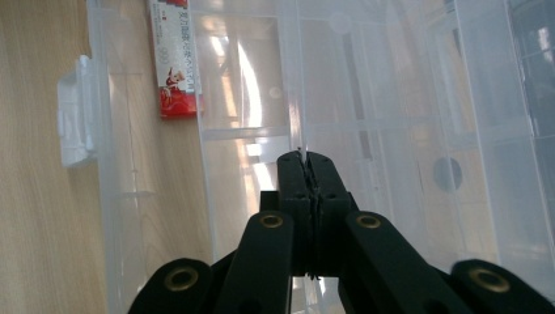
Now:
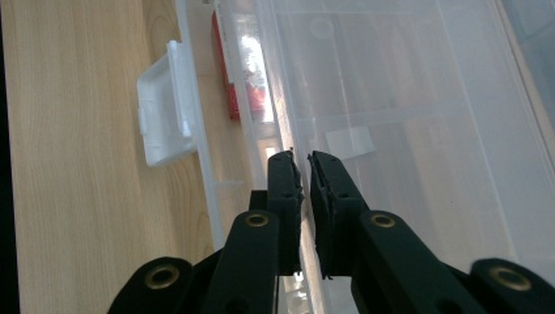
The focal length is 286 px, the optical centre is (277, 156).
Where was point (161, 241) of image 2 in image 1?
[102, 238]
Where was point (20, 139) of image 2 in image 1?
out of view
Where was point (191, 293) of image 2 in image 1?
on the gripper
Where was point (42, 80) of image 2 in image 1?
out of view
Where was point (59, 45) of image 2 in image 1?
out of view
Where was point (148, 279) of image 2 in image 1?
on the gripper
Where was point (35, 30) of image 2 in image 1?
out of view
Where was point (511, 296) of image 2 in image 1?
on the gripper
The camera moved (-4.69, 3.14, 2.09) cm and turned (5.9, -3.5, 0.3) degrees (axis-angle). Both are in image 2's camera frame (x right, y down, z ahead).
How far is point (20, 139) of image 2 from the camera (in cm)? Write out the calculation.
Match in image 1: out of view, so can't triangulate
Depth by eye ≈ 22.7 cm
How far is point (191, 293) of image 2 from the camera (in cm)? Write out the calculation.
Match in image 1: it moves with the camera, so can't triangulate
Depth by eye ≈ 5.7 cm
